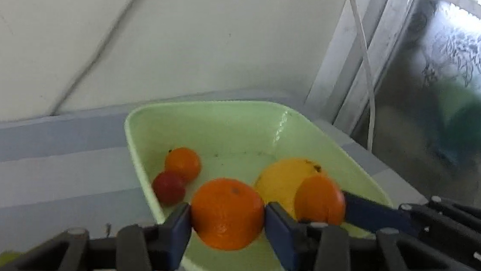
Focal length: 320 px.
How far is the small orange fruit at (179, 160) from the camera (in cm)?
25.3
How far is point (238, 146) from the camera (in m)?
0.295
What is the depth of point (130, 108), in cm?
34.8
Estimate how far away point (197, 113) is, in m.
0.266
